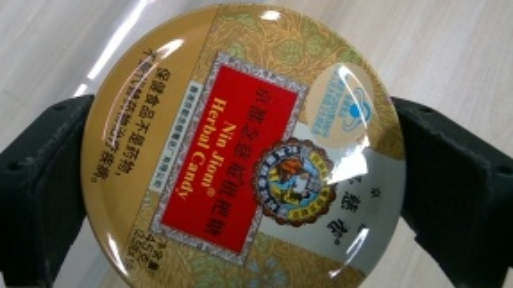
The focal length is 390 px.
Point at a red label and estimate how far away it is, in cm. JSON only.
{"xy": [211, 208], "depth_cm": 7.7}
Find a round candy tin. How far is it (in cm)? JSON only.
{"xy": [242, 161], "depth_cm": 7.7}
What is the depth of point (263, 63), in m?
0.08
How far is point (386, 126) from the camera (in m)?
0.08
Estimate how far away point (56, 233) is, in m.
0.07
